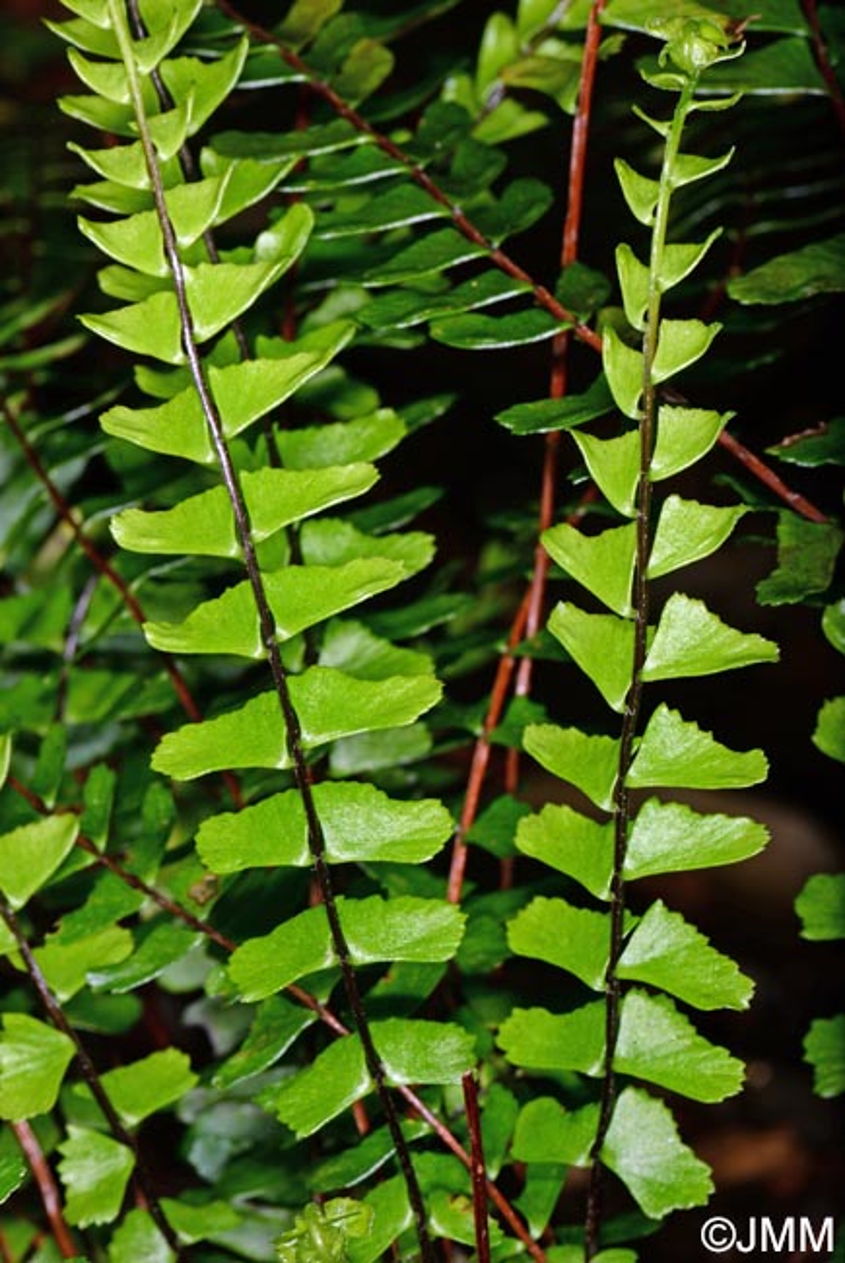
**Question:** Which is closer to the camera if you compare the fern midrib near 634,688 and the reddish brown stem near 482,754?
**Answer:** fern midrib

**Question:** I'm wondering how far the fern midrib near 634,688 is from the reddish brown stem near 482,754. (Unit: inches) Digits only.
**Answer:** 2.5

